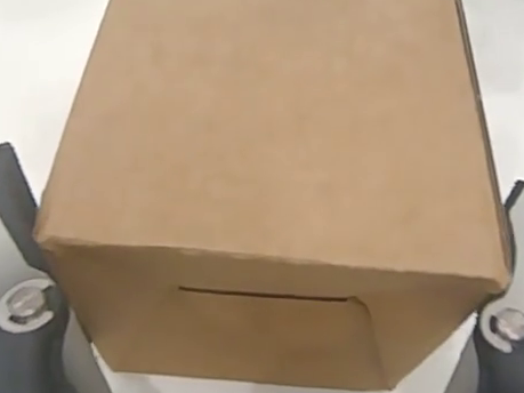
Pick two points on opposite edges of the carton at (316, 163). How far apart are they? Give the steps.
True size ≈ 8.1 cm
Endpoints: (56, 153), (495, 171)
Size in the image = √((495 − 56)² + (171 − 153)²) = 439 px
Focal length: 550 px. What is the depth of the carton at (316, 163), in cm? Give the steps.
Depth = focal length × true size ÷ size in the image = 550 × 8.1 ÷ 439 = 10.1 cm
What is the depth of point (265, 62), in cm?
11.7
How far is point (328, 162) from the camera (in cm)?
10.1
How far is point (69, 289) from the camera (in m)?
0.10
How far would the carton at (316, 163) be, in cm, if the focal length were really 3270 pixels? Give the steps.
Depth = focal length × true size ÷ size in the image = 3270 × 8.1 ÷ 439 = 60.3 cm
